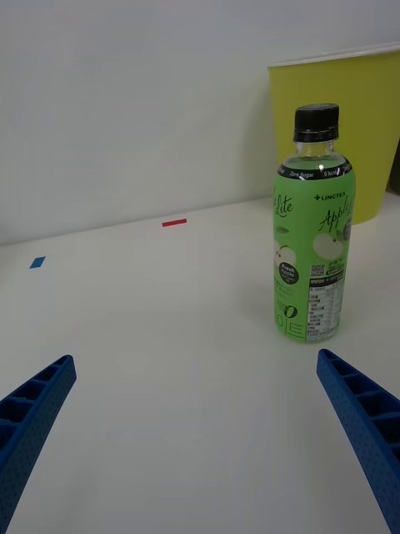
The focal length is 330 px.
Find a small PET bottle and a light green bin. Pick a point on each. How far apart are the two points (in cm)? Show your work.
Small PET bottle: at (314, 232), depth ≈ 25.3 cm
Light green bin: at (350, 117), depth ≈ 41.3 cm
Gap in the image plane ≈ 19.4 cm
Depth gap = 41.3 - 25.3 = 16.0 cm
Total distance = √(gap in the image plane² + depth gap²) = √(19.4² + 16.0²) = 25.1 cm
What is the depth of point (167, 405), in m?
0.285
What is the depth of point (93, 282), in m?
0.474
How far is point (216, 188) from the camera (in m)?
0.630
